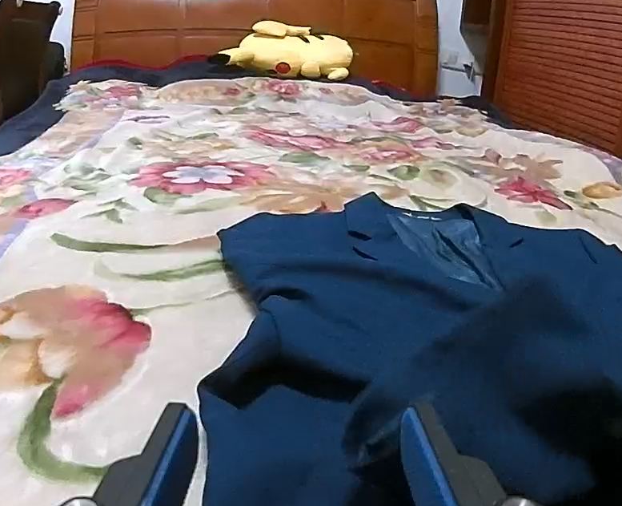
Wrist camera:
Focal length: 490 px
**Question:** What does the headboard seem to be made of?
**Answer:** Brown wood or leather

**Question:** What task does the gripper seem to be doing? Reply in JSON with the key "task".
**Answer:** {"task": "folding or arranging a piece of clothing on a bed"}

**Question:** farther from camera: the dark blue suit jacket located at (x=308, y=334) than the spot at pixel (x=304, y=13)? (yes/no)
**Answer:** No.

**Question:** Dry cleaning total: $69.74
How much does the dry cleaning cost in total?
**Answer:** The dry cleaning costs $69.74 in total.

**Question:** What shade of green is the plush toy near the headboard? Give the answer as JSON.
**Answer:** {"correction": "The plush toy is not green; it is yellow."}

